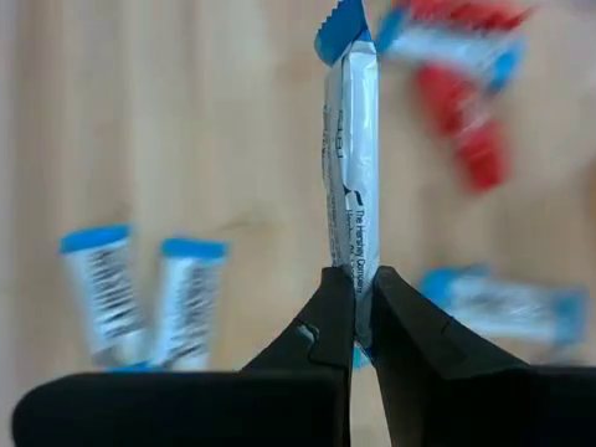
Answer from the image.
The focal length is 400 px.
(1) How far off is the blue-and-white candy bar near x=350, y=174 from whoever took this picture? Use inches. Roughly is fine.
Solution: Estimated at 4 in.
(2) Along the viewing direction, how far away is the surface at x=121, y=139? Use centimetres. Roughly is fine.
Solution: Roughly 26 cm.
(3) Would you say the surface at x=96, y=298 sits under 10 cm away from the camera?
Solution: no
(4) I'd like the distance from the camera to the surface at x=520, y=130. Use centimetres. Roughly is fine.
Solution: Somewhere near 24 cm.
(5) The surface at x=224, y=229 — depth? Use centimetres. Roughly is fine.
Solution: 25 cm.
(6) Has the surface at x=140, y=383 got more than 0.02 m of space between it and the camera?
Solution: yes
